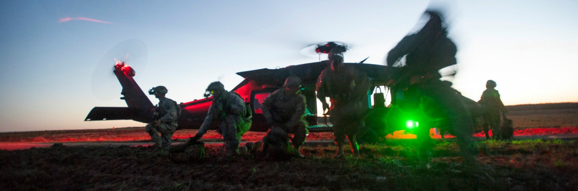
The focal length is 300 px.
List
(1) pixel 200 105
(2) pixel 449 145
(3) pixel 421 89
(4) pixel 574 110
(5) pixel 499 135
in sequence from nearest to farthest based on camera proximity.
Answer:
1. (3) pixel 421 89
2. (2) pixel 449 145
3. (5) pixel 499 135
4. (1) pixel 200 105
5. (4) pixel 574 110

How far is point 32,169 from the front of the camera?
4324mm

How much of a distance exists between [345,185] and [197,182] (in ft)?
5.17

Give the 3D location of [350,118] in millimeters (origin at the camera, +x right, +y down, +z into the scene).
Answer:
(917, 337, 4395)

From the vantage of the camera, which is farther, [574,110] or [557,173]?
[574,110]

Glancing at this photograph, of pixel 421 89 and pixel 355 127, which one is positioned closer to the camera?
pixel 421 89

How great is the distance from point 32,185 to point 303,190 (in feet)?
9.86

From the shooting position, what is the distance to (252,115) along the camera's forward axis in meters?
10.5

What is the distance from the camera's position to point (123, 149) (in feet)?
22.0

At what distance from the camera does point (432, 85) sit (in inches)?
136

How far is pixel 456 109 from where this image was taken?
329cm

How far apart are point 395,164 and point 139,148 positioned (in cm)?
611

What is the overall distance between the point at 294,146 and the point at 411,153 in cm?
188

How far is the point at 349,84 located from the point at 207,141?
9.03 metres

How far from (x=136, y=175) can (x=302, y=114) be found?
2.51 m

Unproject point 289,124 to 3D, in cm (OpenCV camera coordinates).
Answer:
(0, 47, 477)

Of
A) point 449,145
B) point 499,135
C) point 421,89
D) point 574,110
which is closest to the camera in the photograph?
point 421,89

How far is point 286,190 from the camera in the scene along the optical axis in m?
2.62

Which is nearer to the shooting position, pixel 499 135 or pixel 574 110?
pixel 499 135

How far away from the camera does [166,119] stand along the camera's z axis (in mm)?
7066

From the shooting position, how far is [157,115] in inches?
289

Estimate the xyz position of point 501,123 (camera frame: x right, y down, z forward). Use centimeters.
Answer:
(539, 70, 748)

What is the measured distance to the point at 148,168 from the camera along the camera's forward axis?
4230mm
